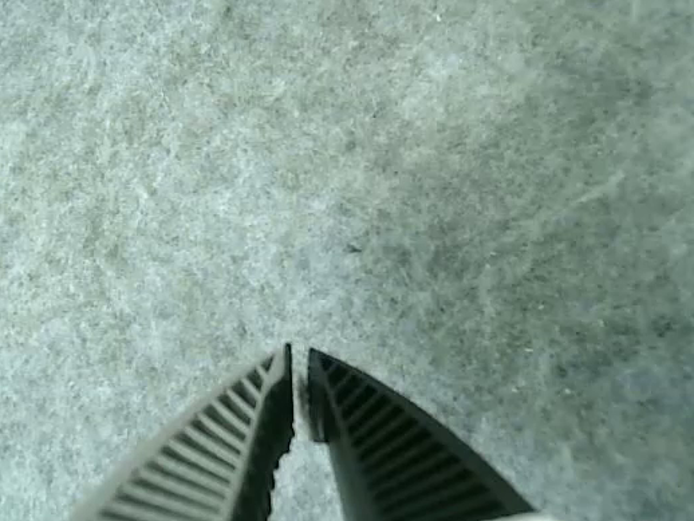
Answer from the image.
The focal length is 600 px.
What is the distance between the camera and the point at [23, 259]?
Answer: Somewhere near 21.1 centimeters.
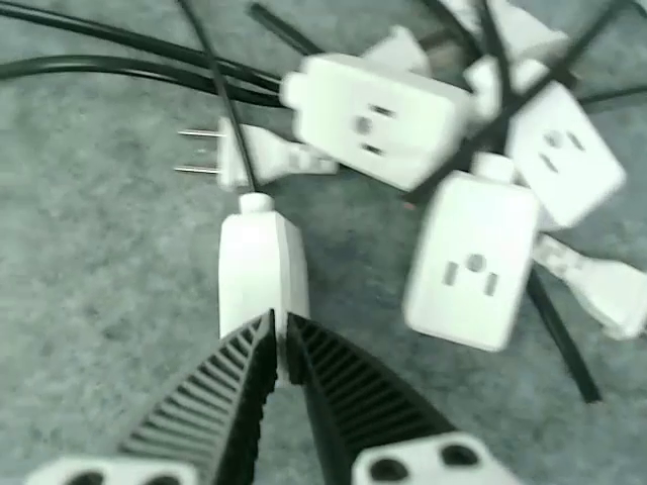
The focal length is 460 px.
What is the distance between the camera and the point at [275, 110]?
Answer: Somewhere near 16.7 centimeters.
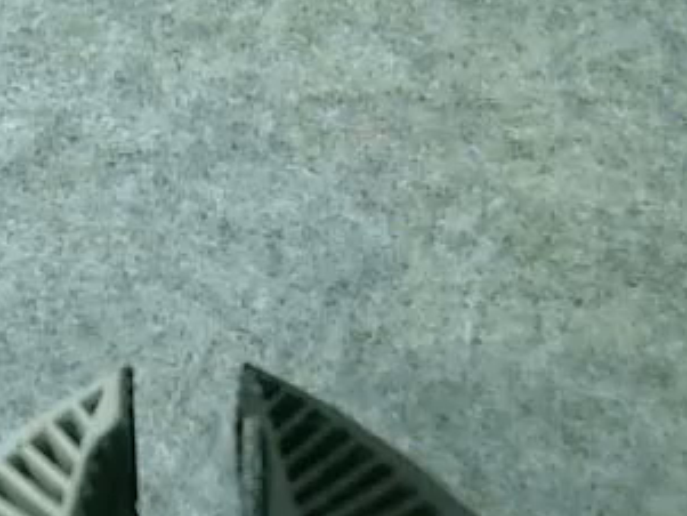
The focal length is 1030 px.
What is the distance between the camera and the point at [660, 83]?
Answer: Somewhere near 23.9 centimeters.
